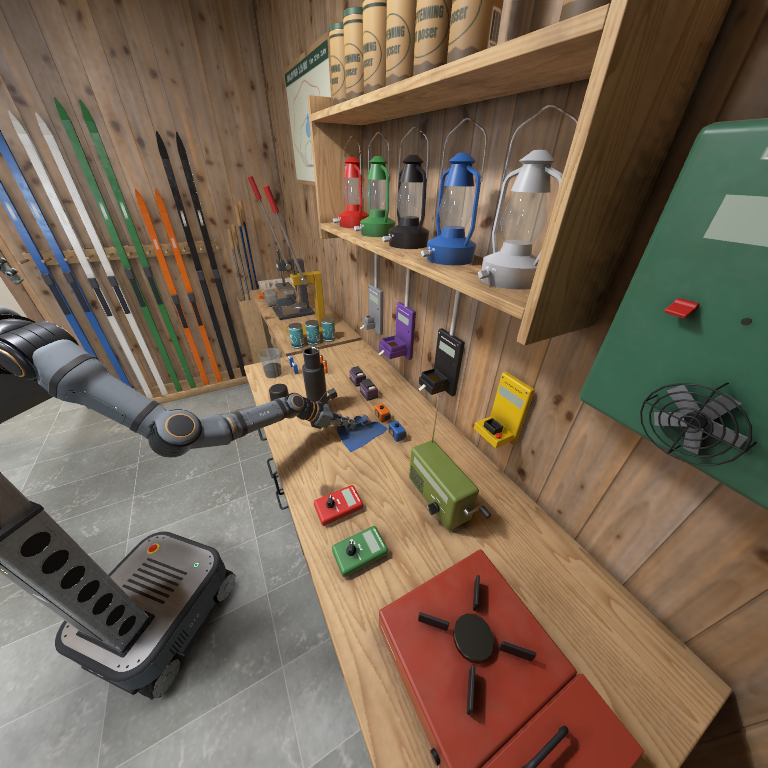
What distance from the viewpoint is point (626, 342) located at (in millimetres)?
486

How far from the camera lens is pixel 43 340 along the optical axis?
0.618 m

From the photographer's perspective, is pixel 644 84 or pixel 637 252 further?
pixel 637 252

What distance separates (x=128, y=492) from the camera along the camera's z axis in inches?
75.44

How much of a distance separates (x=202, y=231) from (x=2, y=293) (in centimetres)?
315.2

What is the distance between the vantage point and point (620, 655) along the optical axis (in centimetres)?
61.1

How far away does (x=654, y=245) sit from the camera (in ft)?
1.397

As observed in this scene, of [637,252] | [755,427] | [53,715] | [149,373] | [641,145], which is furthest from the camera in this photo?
[149,373]

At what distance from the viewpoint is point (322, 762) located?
106.0 cm

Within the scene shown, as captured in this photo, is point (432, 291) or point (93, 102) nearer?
point (432, 291)

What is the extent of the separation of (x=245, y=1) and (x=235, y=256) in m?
1.431

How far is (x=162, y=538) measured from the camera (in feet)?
4.698

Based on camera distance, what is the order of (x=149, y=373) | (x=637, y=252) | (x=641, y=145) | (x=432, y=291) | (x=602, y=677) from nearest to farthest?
(x=641, y=145)
(x=637, y=252)
(x=602, y=677)
(x=432, y=291)
(x=149, y=373)

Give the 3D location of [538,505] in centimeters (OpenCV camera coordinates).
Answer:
(43.2, 34.0, 88.2)

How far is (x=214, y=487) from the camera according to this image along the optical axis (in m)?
1.955

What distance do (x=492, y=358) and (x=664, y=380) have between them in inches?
18.11

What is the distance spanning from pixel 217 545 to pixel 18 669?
2.469 feet

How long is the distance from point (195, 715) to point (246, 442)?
4.620ft

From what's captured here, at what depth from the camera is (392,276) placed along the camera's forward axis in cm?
127.8

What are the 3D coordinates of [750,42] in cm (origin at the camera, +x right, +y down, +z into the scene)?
(44.4, -41.3, 38.2)

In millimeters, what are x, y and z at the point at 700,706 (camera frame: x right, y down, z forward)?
(556, 566, 554)

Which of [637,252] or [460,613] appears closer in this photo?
[637,252]

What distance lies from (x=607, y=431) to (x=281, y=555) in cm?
158.8
